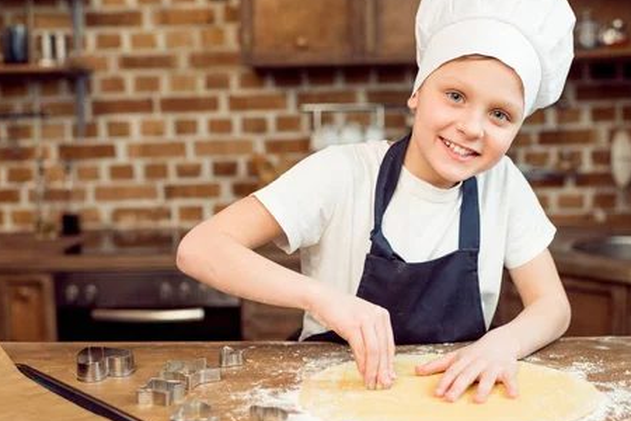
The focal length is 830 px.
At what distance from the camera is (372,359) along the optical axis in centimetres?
114

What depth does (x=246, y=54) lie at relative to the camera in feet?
9.41

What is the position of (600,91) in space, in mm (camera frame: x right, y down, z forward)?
(1074, -446, 3081)

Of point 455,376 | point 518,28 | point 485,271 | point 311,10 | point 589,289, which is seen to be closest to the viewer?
point 455,376

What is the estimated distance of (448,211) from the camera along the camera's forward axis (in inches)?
63.0

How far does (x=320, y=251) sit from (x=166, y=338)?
1.20 meters

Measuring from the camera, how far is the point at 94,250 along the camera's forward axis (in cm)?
276

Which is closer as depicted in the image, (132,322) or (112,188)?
(132,322)

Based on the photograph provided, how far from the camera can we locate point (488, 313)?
1.62 meters

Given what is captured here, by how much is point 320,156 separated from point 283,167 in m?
1.59

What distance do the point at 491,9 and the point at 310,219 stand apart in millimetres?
494

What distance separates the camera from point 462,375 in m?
1.11

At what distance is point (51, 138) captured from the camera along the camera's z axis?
3222 millimetres

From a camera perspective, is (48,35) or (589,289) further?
(48,35)

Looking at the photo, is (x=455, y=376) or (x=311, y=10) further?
(x=311, y=10)

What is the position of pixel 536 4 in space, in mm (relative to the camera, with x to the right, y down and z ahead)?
(359, -334, 1332)

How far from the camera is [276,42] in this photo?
2.87 meters

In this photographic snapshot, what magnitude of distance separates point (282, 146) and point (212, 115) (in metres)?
0.29

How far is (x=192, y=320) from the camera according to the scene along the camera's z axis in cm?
265

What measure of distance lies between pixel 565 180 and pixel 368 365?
2198 mm

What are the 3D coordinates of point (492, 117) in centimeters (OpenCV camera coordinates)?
(29, -15, 135)

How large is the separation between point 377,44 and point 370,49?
0.03 metres

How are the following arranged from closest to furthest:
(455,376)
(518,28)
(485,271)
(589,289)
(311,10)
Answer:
(455,376)
(518,28)
(485,271)
(589,289)
(311,10)
